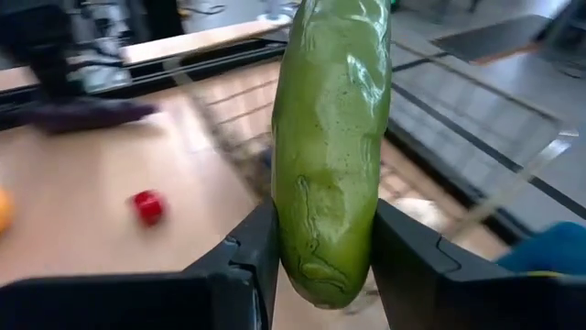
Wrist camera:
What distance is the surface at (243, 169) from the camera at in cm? 36.2
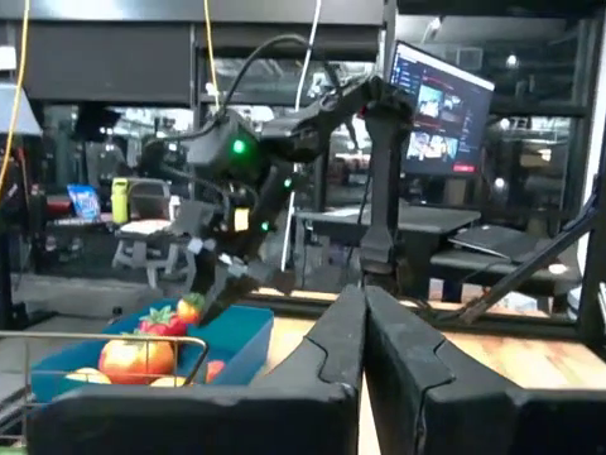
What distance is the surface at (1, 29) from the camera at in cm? 313.4
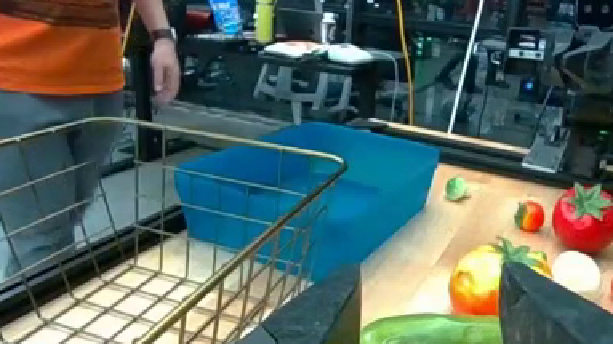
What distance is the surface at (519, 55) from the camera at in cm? 57.4
